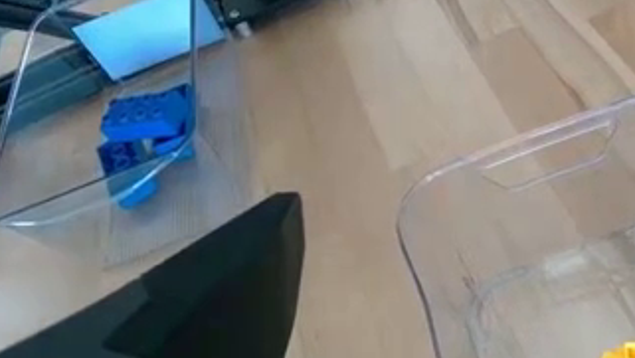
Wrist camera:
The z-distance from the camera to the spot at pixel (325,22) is 0.588 metres.
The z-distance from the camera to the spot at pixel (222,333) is 0.079 metres.
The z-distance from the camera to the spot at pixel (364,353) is 0.396 metres.
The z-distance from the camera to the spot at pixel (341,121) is 0.511 metres.
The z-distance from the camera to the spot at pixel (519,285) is 0.378 metres.
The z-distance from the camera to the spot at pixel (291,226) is 0.105 metres.
